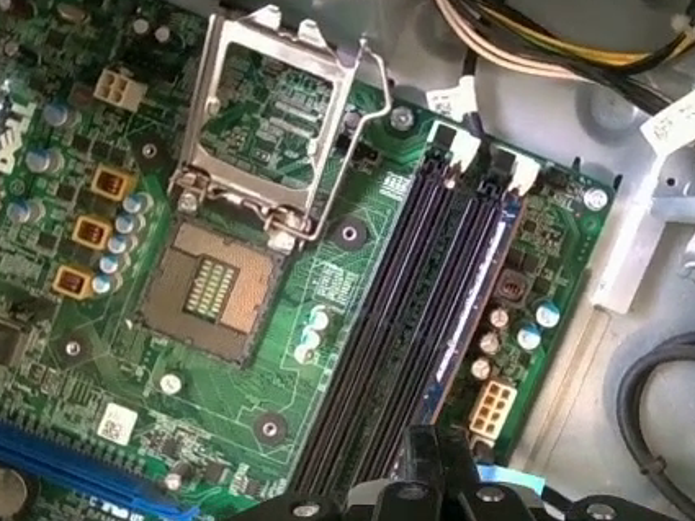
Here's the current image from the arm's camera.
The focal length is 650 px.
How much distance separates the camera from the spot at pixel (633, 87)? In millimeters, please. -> 210 mm.
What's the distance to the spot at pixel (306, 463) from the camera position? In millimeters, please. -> 227 mm.
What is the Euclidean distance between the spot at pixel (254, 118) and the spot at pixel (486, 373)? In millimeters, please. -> 117 mm.
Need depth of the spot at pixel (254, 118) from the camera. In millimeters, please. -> 224 mm.
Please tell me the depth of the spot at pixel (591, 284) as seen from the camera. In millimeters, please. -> 229 mm.
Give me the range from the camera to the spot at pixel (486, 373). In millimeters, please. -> 213 mm.
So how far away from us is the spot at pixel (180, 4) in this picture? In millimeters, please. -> 231 mm.
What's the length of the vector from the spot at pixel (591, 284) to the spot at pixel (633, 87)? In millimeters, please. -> 70 mm.
